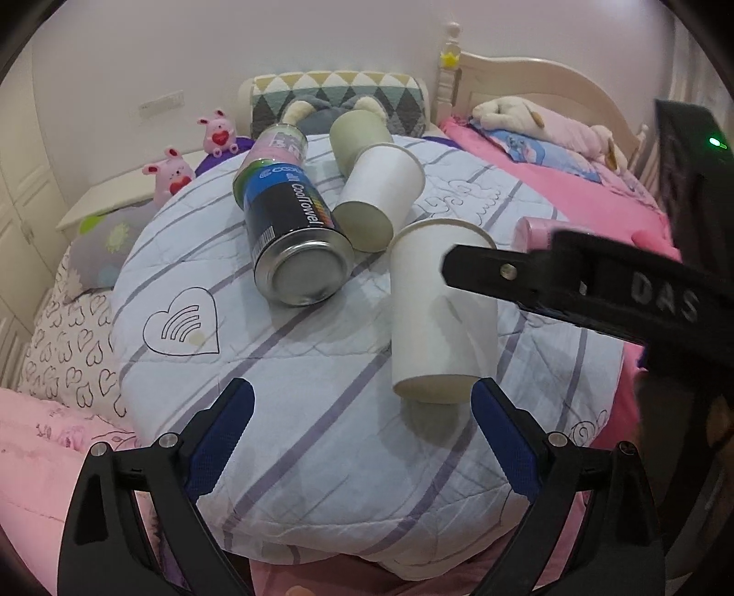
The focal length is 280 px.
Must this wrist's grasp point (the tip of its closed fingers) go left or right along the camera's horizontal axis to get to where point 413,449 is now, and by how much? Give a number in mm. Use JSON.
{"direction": "right", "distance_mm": 27}

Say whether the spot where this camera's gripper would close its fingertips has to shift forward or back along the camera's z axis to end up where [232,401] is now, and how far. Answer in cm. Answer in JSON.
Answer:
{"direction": "back", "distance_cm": 3.9}

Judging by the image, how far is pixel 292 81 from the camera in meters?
0.799

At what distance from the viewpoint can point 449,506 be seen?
4.37 inches

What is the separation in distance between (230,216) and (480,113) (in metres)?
1.162

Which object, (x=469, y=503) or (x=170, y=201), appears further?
(x=170, y=201)

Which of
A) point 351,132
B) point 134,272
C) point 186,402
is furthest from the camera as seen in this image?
point 351,132

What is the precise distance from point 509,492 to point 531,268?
122 mm

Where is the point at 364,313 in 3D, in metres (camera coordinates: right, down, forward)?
(0.002, 0.008, 0.188)

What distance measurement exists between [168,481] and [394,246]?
0.510 feet

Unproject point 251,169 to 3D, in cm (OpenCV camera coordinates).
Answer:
(-9.5, -11.4, 21.2)

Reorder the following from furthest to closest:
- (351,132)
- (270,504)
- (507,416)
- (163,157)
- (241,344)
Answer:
(163,157)
(351,132)
(241,344)
(270,504)
(507,416)

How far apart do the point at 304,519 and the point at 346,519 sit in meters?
0.020

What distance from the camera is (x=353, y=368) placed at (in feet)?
0.527

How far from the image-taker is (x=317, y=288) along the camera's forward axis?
0.580ft

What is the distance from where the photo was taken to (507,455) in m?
0.074

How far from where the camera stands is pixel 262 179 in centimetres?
19.4

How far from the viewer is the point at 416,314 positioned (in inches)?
5.14

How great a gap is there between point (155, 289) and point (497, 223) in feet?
1.111

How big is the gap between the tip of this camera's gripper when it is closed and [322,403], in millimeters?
32

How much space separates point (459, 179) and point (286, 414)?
0.346 meters

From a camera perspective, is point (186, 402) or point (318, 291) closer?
point (186, 402)

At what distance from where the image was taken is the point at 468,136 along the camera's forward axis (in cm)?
94.9

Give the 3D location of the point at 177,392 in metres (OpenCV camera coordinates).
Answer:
(-0.111, 0.055, 0.139)

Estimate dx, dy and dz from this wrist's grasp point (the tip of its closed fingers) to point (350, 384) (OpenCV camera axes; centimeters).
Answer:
(-0.6, 1.1, 2.3)

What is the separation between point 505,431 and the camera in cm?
7.8
